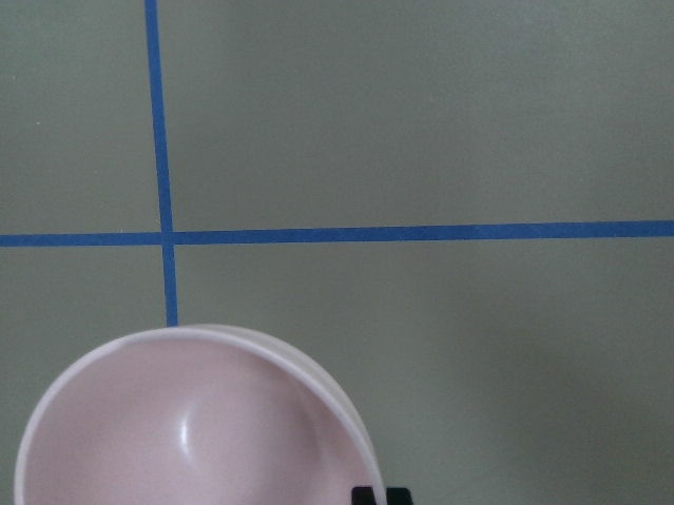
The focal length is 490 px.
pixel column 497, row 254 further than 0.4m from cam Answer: No
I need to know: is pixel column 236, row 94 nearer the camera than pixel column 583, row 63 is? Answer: No
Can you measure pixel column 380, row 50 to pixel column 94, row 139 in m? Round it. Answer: 0.23m
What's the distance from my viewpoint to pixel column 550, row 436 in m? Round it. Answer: 0.32m
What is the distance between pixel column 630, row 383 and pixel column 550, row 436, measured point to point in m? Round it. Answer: 0.06m
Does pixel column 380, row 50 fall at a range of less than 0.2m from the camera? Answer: No
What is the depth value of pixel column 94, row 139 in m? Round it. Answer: 0.38m
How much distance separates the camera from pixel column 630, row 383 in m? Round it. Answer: 0.31m
